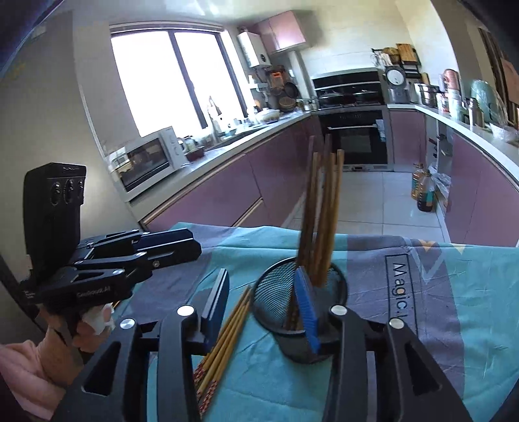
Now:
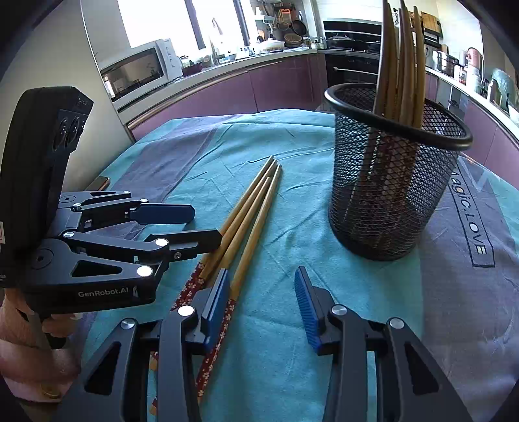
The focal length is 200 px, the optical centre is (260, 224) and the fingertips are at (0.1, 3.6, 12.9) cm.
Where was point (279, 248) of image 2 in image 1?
[246, 354]
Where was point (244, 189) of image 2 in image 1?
[229, 313]
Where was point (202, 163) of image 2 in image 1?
[203, 285]
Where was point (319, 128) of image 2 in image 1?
[286, 251]
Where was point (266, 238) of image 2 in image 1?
[239, 348]
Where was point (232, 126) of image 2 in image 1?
[224, 250]
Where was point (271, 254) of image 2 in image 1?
[241, 357]
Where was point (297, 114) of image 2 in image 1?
[272, 235]
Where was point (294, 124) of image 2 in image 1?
[268, 248]
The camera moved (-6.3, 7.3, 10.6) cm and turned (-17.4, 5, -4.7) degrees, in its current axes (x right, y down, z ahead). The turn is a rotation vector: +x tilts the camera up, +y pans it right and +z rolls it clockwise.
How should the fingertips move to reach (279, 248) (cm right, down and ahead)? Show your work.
Match in image 1: (246, 354)
Lens distortion: too large to triangulate
Depth by eye ≈ 14.3 cm
Right of the camera = (x - centre x) × depth / focal length = (279 - 260) × 14.3 / 200 = 1.4 cm
Down from the camera = (y - centre y) × depth / focal length = (248 - 224) × 14.3 / 200 = 1.7 cm
Offset = (right, down, depth) - fingertips = (1.4, 1.7, 14.3) - (0.1, 3.6, 12.9) = (1.3, -1.9, 1.4) cm
If I closed now, would that point be between the fingertips? no
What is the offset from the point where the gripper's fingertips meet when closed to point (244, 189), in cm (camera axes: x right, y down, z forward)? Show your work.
Match in image 1: (229, 313)
Lens distortion: too large to triangulate
Depth by eye ≈ 19.1 cm
Right of the camera = (x - centre x) × depth / focal length = (244 - 260) × 19.1 / 200 = -1.5 cm
Down from the camera = (y - centre y) × depth / focal length = (189 - 224) × 19.1 / 200 = -3.3 cm
Offset = (right, down, depth) - fingertips = (-1.5, -3.3, 19.1) - (0.1, 3.6, 12.9) = (-1.6, -6.9, 6.2) cm
If I closed now, would that point be between the fingertips? no
